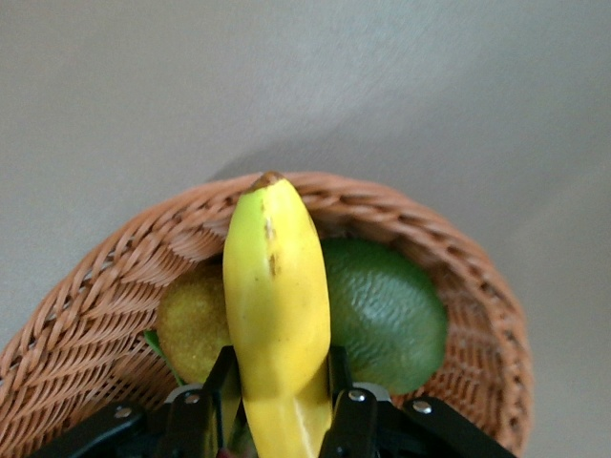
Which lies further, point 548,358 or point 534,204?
point 548,358

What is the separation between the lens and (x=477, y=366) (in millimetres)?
193

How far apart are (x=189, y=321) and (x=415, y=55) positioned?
19.0cm

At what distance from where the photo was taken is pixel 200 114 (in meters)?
0.208

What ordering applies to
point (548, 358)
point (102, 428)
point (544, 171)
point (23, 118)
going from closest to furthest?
point (102, 428) < point (23, 118) < point (544, 171) < point (548, 358)

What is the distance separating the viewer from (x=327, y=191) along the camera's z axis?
152mm

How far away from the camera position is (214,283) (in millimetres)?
172

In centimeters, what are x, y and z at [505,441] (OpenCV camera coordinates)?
(10.0, 10.7, 18.5)

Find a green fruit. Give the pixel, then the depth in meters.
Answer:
(387,309), 0.155 meters

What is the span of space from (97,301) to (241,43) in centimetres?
15.2

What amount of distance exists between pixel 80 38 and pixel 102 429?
0.196 metres

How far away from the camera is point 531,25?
0.216 m

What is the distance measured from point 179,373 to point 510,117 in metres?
0.236

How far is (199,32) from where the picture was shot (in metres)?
0.201

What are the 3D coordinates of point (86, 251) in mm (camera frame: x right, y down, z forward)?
(-130, 12, 215)

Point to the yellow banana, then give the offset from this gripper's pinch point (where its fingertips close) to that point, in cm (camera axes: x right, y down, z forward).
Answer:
(278,297), offset (0.1, -3.8, -4.4)

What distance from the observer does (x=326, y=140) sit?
0.217 m

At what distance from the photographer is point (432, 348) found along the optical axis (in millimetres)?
163

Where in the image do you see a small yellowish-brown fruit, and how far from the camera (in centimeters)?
(192, 329), 16.7 centimeters

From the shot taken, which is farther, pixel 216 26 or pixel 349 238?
pixel 216 26
